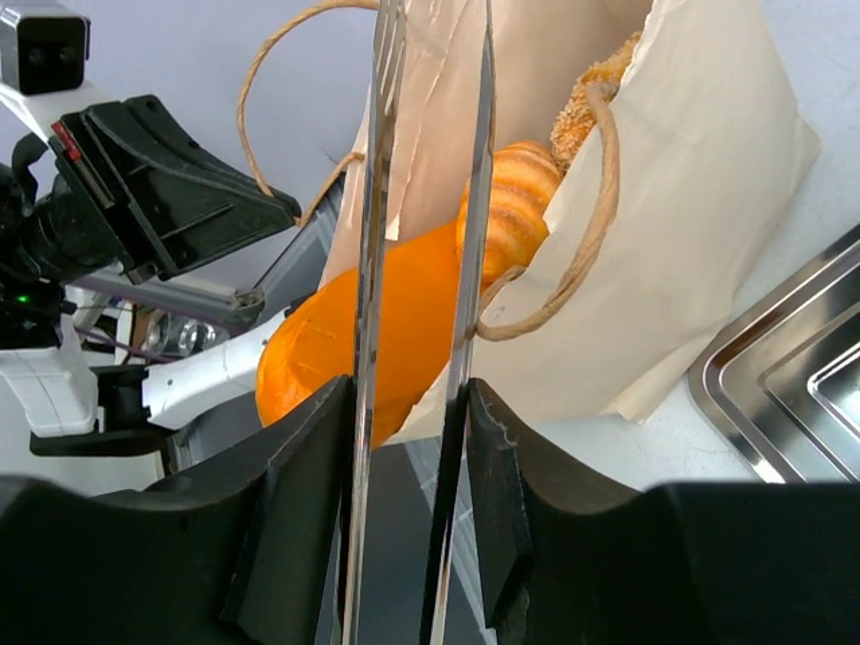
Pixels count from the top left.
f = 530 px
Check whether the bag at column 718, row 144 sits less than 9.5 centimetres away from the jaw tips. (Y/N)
N
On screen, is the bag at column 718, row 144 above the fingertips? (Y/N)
Y
